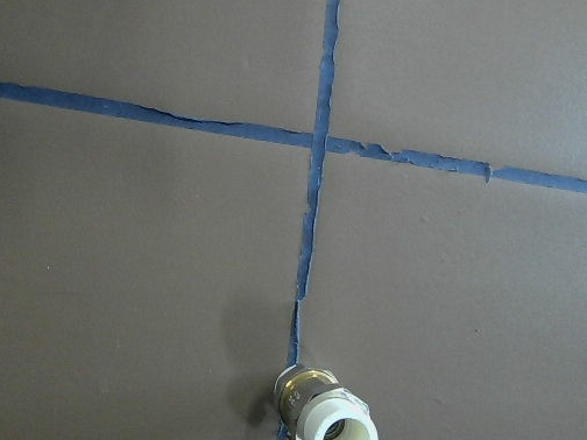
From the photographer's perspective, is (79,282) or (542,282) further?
(542,282)

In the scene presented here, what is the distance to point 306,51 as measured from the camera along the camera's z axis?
1.183 feet

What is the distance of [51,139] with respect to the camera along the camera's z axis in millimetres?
325

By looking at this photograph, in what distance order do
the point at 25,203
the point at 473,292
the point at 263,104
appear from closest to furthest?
1. the point at 25,203
2. the point at 263,104
3. the point at 473,292

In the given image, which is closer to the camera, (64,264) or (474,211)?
(64,264)

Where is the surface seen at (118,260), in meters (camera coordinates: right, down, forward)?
(-0.106, 0.024, 0.329)

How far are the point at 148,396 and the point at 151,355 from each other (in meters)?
0.025

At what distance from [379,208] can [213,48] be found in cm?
15.0

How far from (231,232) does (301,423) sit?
0.129m

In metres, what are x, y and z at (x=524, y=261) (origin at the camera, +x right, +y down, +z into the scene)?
(0.167, 0.030, 0.389)

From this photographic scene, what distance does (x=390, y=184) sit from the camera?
0.370 meters

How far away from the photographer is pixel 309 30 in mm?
362

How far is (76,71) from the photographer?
1.080ft

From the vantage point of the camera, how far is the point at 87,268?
0.326m

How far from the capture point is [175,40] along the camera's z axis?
34.2 cm

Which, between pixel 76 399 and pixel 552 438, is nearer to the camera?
pixel 76 399

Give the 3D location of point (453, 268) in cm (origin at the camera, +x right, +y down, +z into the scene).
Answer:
(11.2, 3.4, 37.7)

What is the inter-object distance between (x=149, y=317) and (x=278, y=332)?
8.2 cm

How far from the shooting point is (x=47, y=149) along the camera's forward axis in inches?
12.74

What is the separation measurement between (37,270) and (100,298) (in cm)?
3.9

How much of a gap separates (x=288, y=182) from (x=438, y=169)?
10.7cm

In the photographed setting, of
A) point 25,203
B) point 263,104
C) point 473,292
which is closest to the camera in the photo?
point 25,203

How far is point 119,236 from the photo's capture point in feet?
1.084
